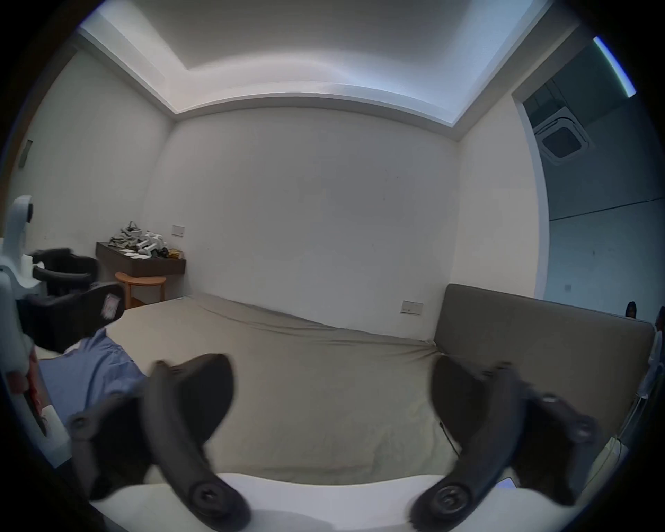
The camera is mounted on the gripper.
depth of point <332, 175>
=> 144.2 cm
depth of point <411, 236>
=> 142.7 cm
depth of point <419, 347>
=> 125.3 cm
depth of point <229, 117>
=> 145.8 cm
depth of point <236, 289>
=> 148.5 cm
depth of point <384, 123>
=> 142.0 cm
